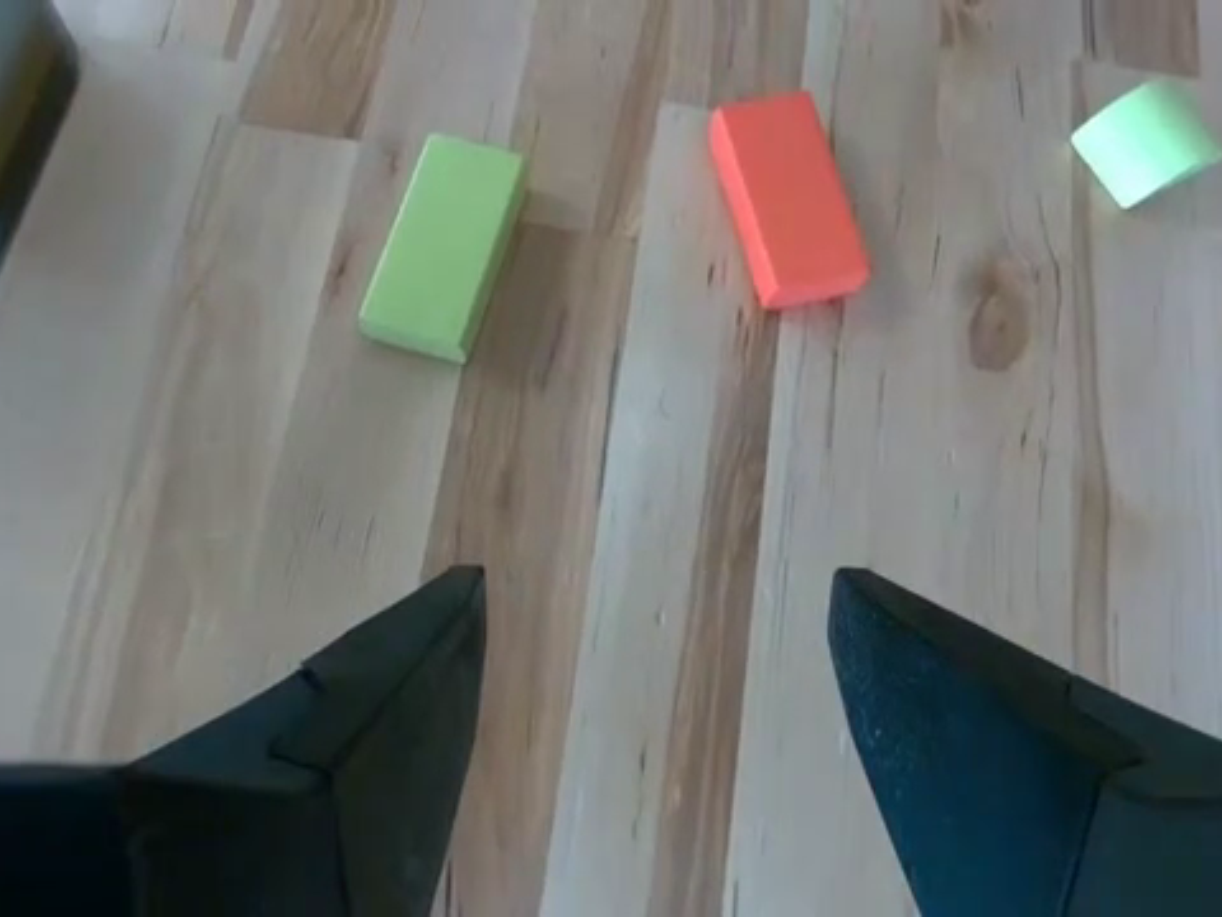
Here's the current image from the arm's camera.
1. Imagine sliding the red bar seen at column 790, row 197 to where the green bar seen at column 444, row 210 is: how far left/right, up/down and forward/back does it go, by the camera's axes? (in millimetres)
Left 97 millimeters, down 5 millimeters and back 6 millimeters.
2. Check this for me: is the red bar seen at column 790, row 197 narrower than 20 millimeters? Reply YES or NO.
NO.
3. Is the green bar seen at column 444, row 210 too wide to grasp if the fingers open to 70 millimeters? Reply YES or NO.
NO.
